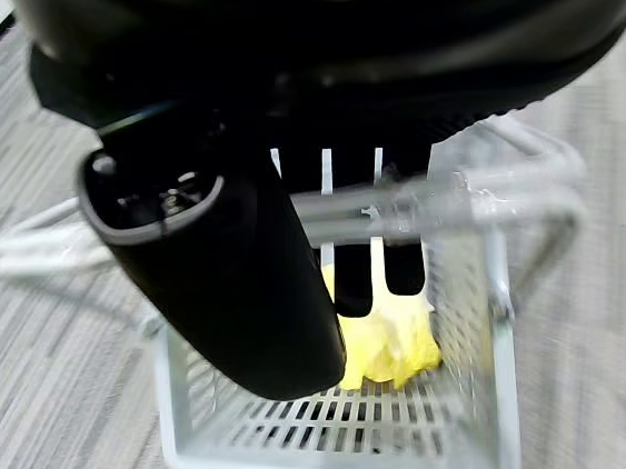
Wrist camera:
Can you see whether the spot at pixel (x=123, y=396) or the spot at pixel (x=282, y=343) is farther from the camera?
spot at pixel (x=123, y=396)
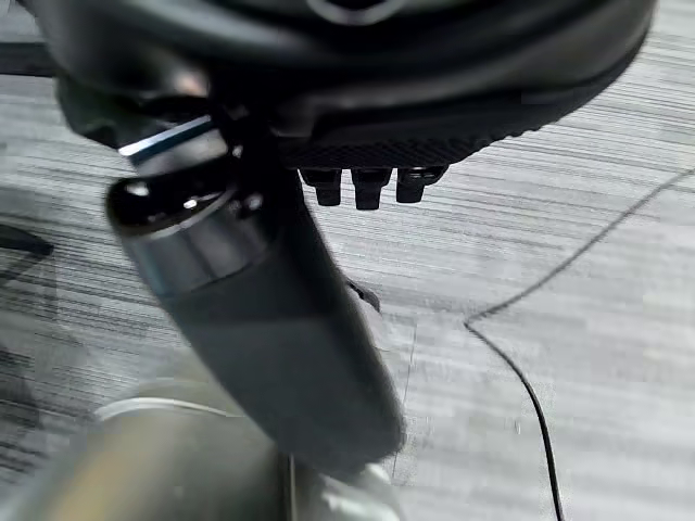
Can you see whether the spot at pixel (x=616, y=488) or the spot at pixel (x=62, y=305) is farther from the camera?
spot at pixel (x=62, y=305)
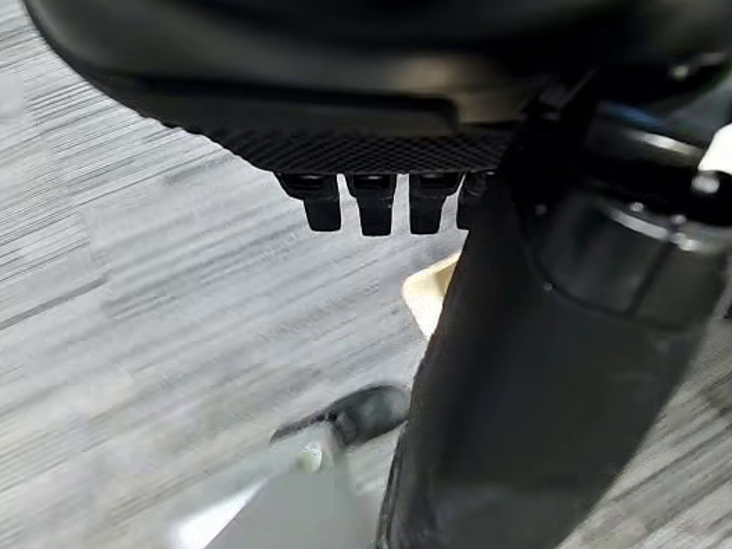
Can you see whether the spot at pixel (x=150, y=447) or the spot at pixel (x=112, y=131) is farther from the camera?
spot at pixel (x=112, y=131)
